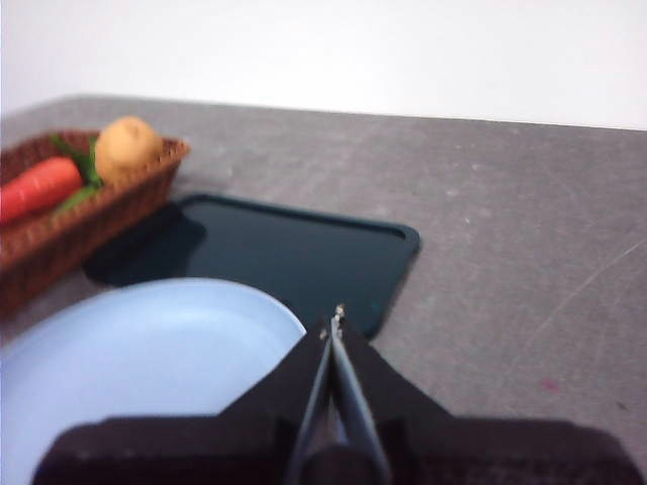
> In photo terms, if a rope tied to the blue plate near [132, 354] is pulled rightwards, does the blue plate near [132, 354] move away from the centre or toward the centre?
toward the centre
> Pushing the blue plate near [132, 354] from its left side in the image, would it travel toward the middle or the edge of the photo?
the middle
